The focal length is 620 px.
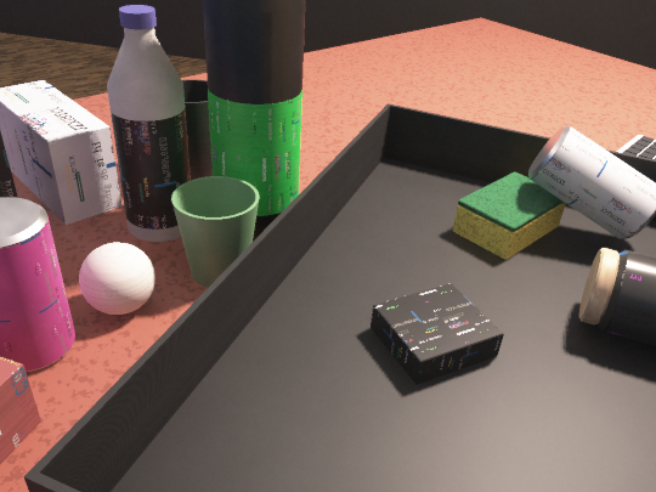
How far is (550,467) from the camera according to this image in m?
0.430

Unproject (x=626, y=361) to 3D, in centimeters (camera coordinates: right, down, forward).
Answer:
(25.3, 9.8, 52.3)

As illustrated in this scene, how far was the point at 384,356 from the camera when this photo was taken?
1.678 feet

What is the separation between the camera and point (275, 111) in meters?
0.555

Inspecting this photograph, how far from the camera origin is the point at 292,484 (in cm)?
40.7

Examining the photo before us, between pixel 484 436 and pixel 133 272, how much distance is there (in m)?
0.303

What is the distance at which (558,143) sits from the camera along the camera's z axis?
0.621 m

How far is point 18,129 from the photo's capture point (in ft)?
2.139

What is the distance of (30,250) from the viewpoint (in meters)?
0.428

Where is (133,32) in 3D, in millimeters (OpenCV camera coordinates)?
(-168, -184, 538)

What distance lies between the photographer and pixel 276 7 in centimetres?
50.7

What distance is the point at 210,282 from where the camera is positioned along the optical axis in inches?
22.54

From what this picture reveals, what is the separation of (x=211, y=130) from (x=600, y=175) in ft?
1.260

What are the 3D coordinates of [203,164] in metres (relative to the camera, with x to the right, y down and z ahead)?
(-0.142, -0.092, 0.707)

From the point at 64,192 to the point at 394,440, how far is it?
0.414 meters
